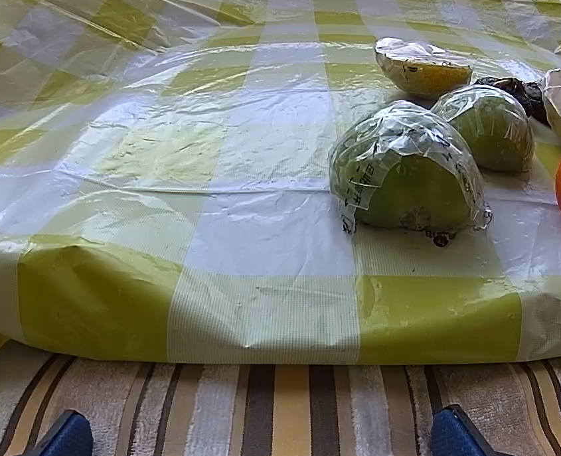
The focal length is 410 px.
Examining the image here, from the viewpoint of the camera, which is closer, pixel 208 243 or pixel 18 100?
pixel 208 243

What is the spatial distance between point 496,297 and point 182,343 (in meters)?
0.102

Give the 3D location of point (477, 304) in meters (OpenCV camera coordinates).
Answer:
(0.064, 0.023, 0.120)

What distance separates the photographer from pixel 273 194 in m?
0.166

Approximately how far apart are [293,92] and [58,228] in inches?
6.84

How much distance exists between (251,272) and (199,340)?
0.098ft

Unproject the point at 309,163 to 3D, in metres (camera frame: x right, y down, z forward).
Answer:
(0.013, -0.029, 0.184)

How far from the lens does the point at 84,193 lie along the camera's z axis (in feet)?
0.511

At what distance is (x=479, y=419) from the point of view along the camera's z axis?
10.3 centimetres

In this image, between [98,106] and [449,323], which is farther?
[98,106]

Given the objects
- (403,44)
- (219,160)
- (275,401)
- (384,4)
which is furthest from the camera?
(384,4)

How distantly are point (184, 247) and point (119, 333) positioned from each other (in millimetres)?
38

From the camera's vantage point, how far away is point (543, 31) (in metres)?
0.444

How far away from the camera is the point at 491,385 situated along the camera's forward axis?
11.2cm

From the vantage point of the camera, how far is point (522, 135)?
6.52 inches

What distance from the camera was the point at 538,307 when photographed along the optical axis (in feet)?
0.385

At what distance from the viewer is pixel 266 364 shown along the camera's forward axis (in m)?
0.118

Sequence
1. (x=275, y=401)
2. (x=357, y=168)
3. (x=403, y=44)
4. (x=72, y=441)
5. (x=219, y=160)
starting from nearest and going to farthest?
(x=72, y=441)
(x=275, y=401)
(x=357, y=168)
(x=219, y=160)
(x=403, y=44)

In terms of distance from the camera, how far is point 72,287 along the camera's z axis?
0.380 feet

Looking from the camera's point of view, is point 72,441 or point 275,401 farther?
point 275,401

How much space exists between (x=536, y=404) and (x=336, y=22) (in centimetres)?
44.0

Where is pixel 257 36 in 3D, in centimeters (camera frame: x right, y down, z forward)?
(-2.1, -19.8, 38.7)

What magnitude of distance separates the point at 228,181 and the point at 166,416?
103mm
